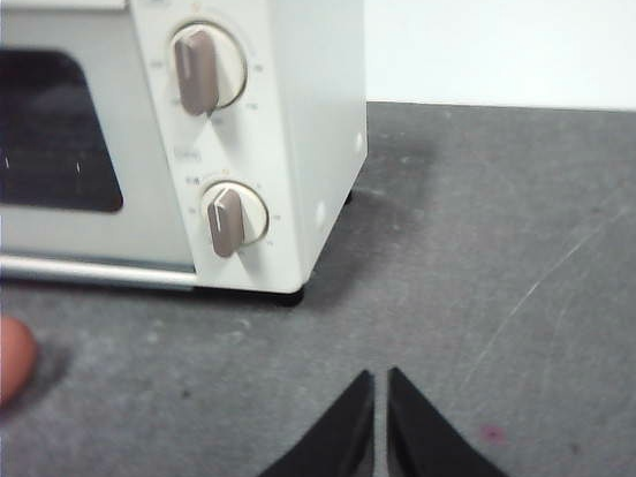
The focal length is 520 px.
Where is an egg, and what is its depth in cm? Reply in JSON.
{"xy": [19, 347], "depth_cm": 26.6}
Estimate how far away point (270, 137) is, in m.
0.247
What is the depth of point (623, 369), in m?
0.282
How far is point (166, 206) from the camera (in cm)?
28.1
